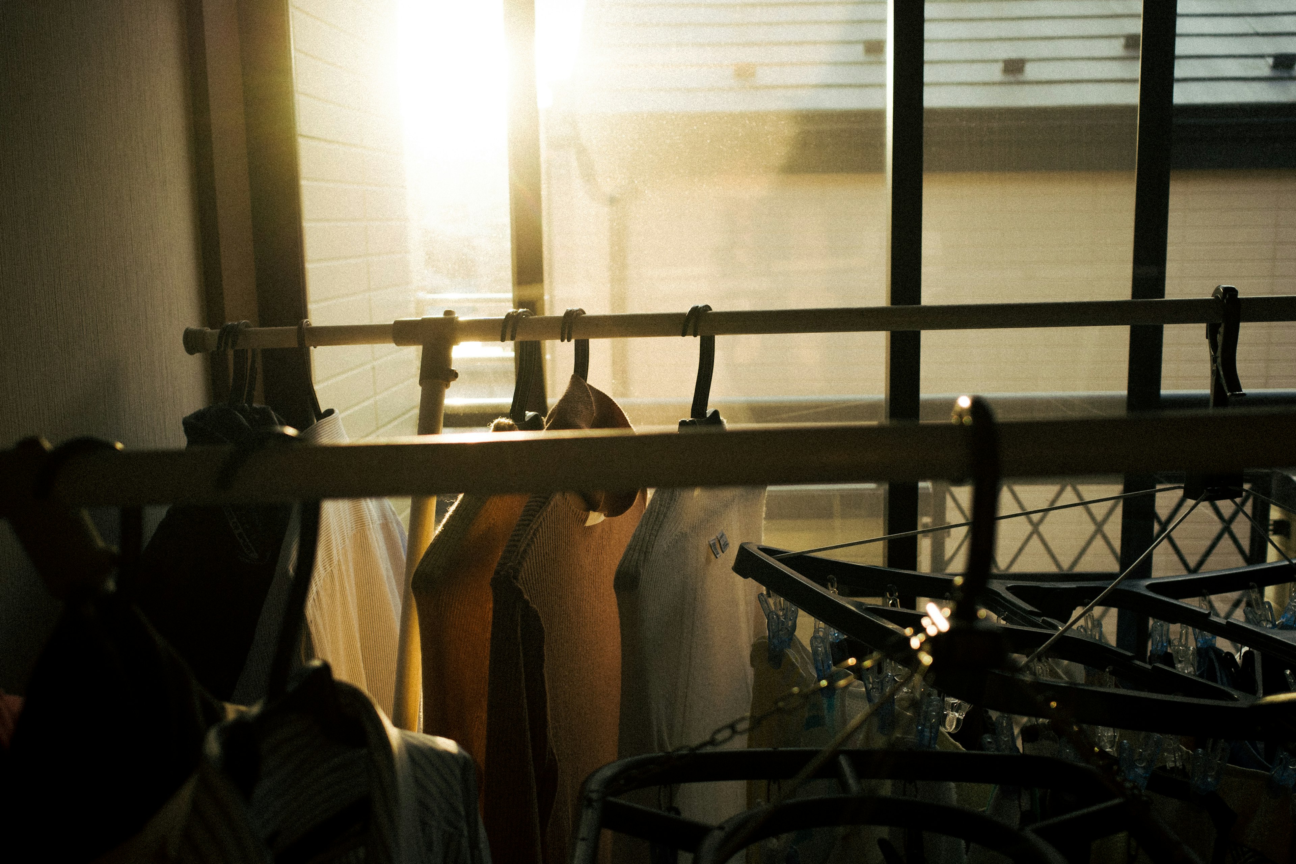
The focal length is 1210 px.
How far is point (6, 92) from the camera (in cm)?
94.5
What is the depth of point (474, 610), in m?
0.851
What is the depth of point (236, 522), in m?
0.966
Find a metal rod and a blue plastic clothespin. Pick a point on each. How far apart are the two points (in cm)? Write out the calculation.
Metal rod: pixel (964, 525), depth ≈ 101.2 cm
Blue plastic clothespin: pixel (778, 624), depth ≈ 100.8 cm
Difference in the image plane ≈ 17.7 cm
Depth difference = 101.2 - 100.8 = 0.4 cm
Total distance = √(difference in the image plane² + depth difference²) = √(17.7² + 0.4²) = 17.7 cm
